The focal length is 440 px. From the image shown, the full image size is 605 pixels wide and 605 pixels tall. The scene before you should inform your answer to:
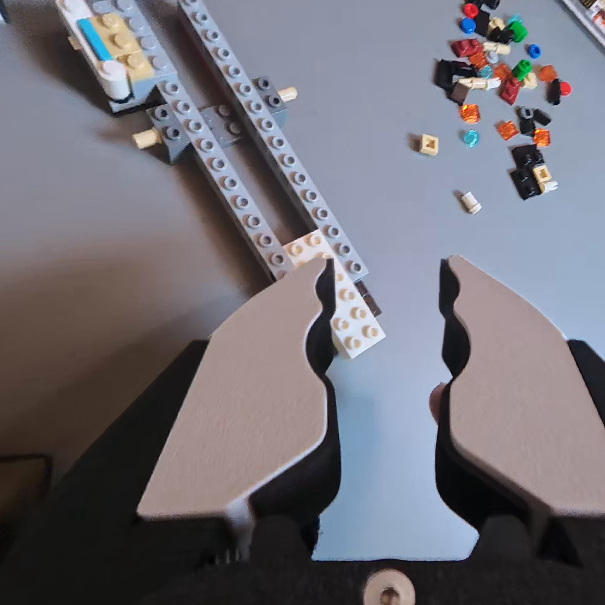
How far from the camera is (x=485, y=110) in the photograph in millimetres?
214

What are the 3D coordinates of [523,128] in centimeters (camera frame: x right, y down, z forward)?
(12.0, -9.4, 21.4)

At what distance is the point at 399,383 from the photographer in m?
0.174

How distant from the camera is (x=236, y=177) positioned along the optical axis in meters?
0.166

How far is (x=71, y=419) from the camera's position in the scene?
6.03 inches

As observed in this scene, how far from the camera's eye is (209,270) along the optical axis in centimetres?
17.1

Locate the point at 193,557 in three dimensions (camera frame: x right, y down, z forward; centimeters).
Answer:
(-1.3, 3.3, 6.2)

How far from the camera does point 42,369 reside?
0.155m

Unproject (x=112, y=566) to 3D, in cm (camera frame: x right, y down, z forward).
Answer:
(-2.3, 3.3, 6.3)

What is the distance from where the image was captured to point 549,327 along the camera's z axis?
89 millimetres

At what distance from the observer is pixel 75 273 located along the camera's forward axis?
163 millimetres

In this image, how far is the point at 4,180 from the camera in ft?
0.544
